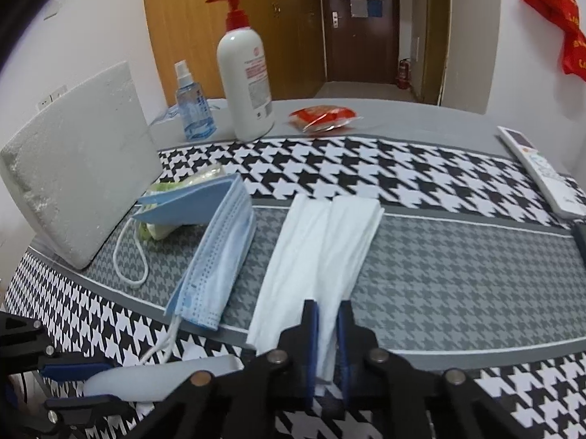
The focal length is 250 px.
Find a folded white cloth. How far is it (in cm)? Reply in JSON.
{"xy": [322, 247], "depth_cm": 15.3}
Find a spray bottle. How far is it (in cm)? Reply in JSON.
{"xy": [191, 104], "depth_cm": 28.1}
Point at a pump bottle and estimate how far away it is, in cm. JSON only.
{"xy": [246, 83], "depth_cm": 23.3}
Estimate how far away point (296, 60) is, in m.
1.879
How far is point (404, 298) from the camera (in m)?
0.141
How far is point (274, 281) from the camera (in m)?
0.144
